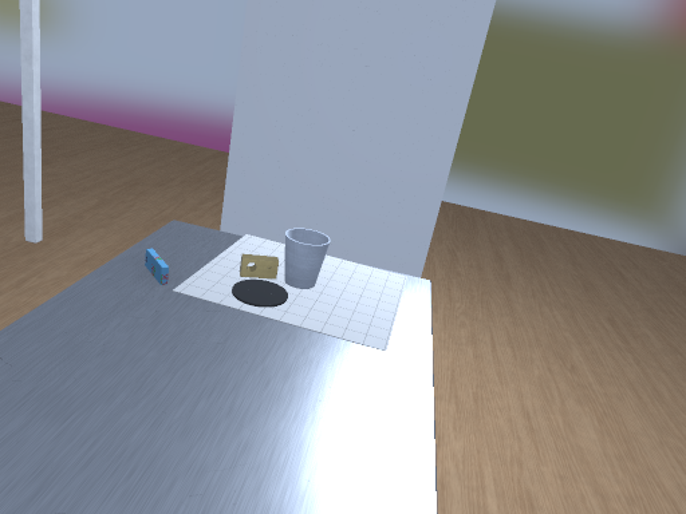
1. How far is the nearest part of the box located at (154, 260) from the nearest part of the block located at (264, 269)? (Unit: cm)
12.3 centimeters
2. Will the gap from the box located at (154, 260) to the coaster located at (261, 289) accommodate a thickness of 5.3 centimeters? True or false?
True
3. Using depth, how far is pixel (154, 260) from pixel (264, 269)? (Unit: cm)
17.8 centimeters
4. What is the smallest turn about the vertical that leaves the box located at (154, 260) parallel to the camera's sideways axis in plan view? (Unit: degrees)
53°
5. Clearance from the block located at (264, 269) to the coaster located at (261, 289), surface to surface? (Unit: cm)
1.4 centimeters
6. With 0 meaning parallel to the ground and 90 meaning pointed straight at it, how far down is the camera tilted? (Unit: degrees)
21°
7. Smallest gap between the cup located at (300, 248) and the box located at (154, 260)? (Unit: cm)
18.9 centimeters
